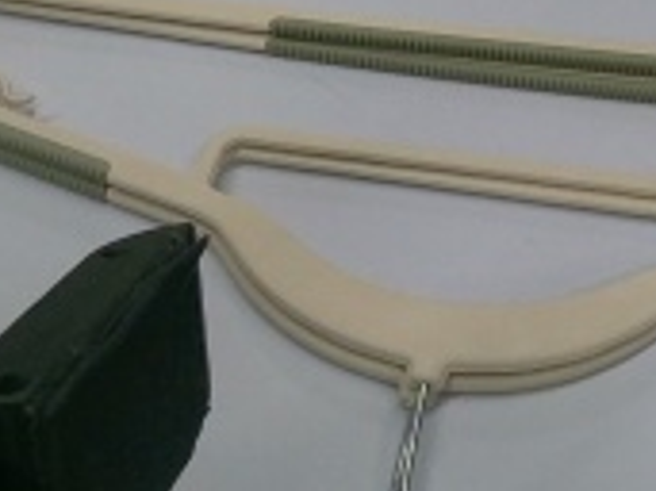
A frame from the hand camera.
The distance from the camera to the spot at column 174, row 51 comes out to 29.2 cm.
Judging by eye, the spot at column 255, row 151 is 25.6 cm from the camera.
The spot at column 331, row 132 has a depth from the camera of 26.3 cm.
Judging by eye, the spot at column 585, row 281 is 22.0 cm from the camera.
